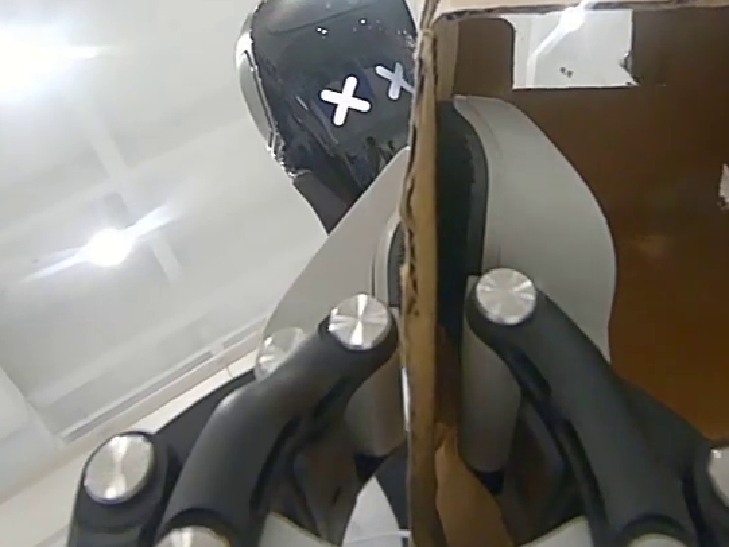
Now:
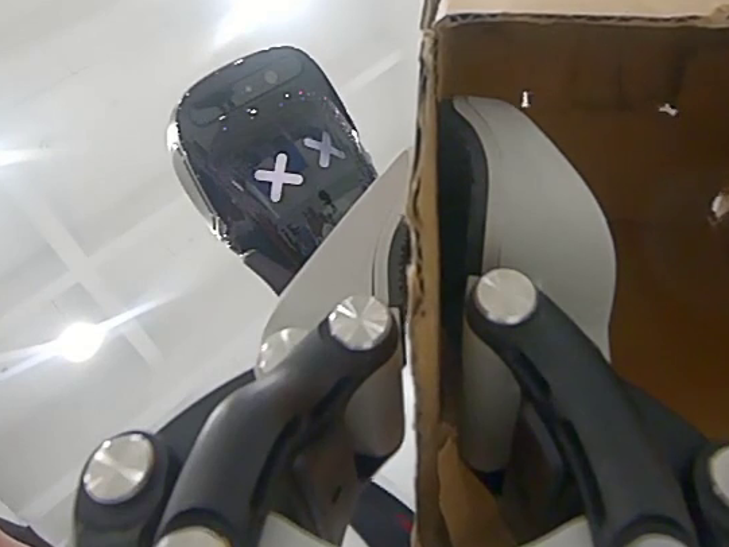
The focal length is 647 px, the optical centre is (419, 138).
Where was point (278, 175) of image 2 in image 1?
[344, 99]
